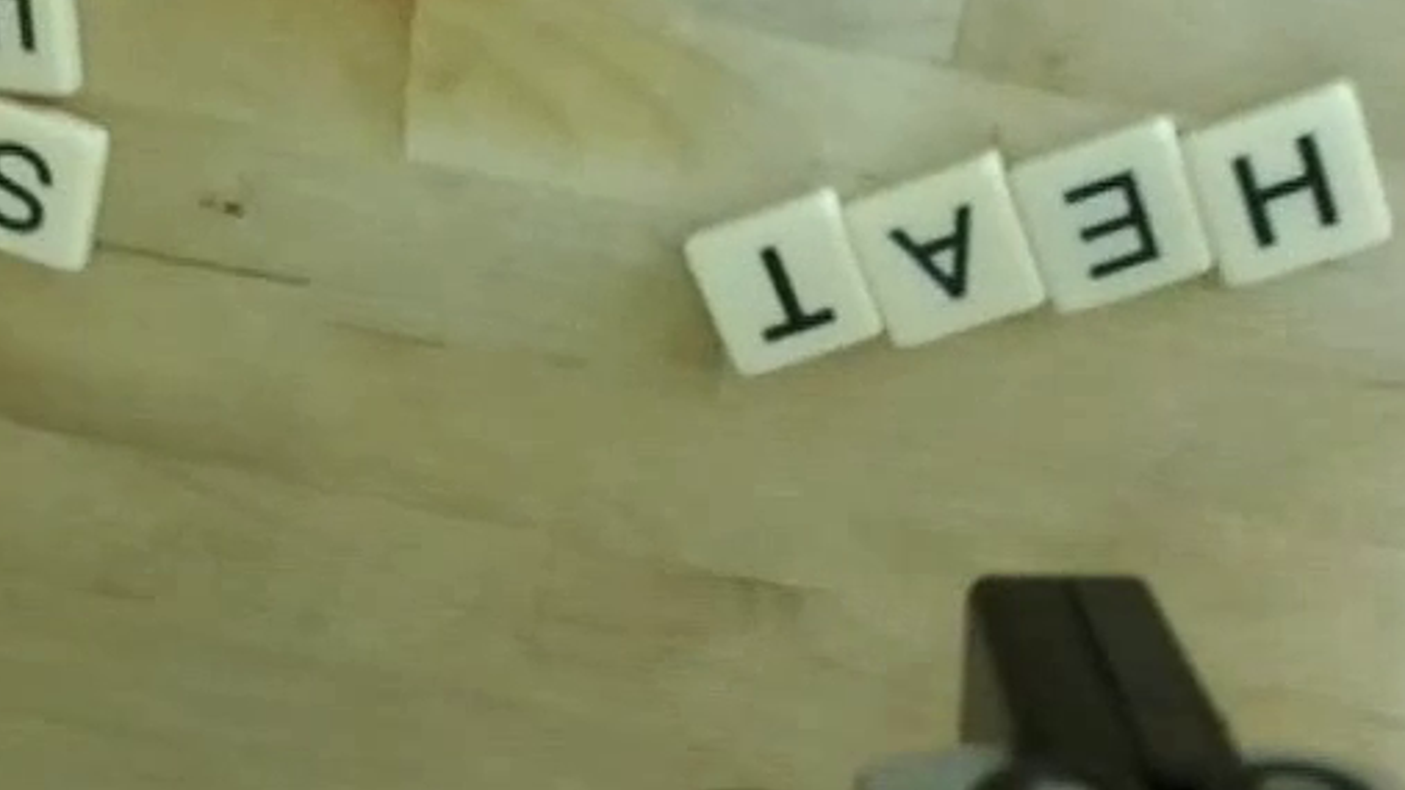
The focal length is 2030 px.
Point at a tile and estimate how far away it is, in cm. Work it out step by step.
Location: (1101, 198)
Opposite edges: (1032, 245), (1192, 192)
Apparent size = √((1192 − 1032)² + (245 − 192)²) = 169 px
Physical size ≈ 1.9 cm
Distance = focal length × physical size ÷ apparent size = 2030 × 1.9 ÷ 169 = 22.8 cm
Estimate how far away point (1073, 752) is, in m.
0.135
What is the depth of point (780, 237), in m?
0.236
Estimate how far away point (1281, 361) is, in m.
0.237
